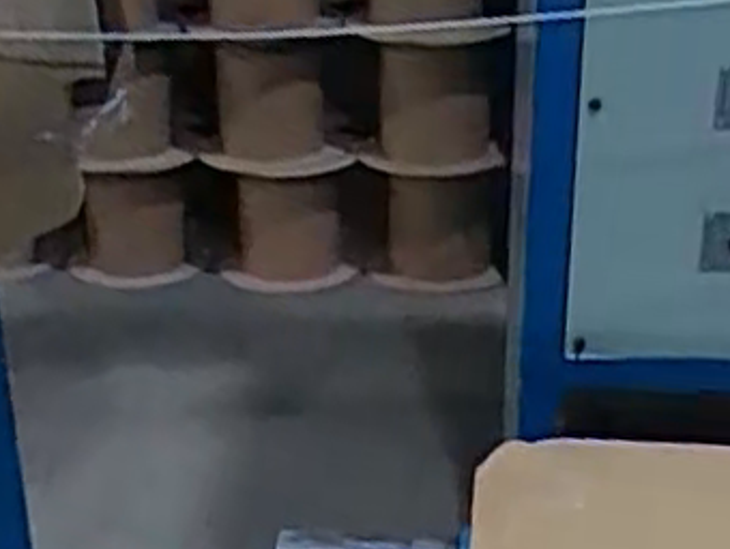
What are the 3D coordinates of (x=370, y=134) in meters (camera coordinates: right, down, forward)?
(0.010, -0.301, 2.911)

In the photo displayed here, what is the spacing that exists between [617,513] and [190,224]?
2.053 m

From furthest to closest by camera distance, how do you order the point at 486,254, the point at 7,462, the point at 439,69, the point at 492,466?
the point at 486,254
the point at 439,69
the point at 7,462
the point at 492,466

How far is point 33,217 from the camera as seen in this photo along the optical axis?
1409 mm

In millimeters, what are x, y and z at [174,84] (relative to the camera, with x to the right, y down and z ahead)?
(-411, -410, 2908)

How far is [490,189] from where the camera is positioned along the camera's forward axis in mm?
2795

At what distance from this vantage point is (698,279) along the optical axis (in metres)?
1.724

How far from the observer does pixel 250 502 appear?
7.222 ft

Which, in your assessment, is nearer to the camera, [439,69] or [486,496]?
[486,496]

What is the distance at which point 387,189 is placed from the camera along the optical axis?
294.8 centimetres

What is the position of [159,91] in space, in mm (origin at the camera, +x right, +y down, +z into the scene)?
(-442, -395, 2898)

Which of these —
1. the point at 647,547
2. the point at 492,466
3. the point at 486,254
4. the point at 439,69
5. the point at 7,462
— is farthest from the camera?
the point at 486,254

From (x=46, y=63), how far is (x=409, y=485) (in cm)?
105.9

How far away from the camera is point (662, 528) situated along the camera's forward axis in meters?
0.910

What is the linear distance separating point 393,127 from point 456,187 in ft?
0.596

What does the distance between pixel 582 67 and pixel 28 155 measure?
2.077 ft

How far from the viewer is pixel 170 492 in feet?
7.309

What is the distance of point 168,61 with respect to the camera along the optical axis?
109.18 inches

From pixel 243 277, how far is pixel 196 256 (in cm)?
11.4

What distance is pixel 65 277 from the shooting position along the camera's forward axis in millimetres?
2909

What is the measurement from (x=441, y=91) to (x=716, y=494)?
5.889 ft

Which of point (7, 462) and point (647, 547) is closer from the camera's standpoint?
point (647, 547)
